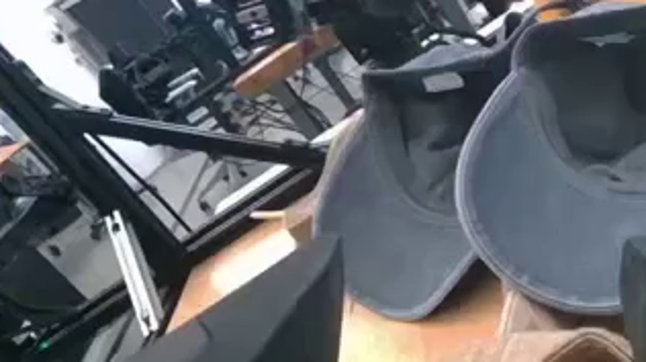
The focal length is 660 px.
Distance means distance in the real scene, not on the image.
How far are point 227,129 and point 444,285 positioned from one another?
0.472m

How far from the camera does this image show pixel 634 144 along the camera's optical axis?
38.8 centimetres

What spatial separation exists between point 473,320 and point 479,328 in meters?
0.010

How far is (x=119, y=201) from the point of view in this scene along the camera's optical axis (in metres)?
0.815

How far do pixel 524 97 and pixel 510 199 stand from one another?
65 millimetres

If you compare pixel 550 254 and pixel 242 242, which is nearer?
pixel 550 254

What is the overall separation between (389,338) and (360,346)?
0.89 inches

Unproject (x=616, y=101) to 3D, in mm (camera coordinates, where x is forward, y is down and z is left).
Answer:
(400, -51, -187)

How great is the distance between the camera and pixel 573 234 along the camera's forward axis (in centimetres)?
34.2

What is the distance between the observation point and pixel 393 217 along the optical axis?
0.520 meters

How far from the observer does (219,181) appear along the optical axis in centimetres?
91.3

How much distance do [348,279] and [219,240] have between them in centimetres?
42.2

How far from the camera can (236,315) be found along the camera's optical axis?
77 mm

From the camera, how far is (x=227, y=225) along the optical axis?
0.867 meters

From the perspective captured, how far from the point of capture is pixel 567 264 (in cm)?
32.9

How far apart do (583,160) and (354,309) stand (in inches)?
7.73

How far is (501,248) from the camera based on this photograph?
1.067 ft

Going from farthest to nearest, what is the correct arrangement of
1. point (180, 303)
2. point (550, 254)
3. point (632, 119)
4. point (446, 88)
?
1. point (180, 303)
2. point (446, 88)
3. point (632, 119)
4. point (550, 254)

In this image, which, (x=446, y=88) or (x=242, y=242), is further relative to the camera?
(x=242, y=242)

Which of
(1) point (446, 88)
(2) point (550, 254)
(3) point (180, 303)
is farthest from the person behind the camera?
(3) point (180, 303)

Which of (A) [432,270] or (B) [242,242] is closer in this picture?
(A) [432,270]

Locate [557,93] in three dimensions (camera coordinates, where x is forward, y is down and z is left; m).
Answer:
(0.396, -0.055, -0.146)

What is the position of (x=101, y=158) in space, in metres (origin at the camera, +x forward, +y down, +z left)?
(0.808, -0.026, 0.249)
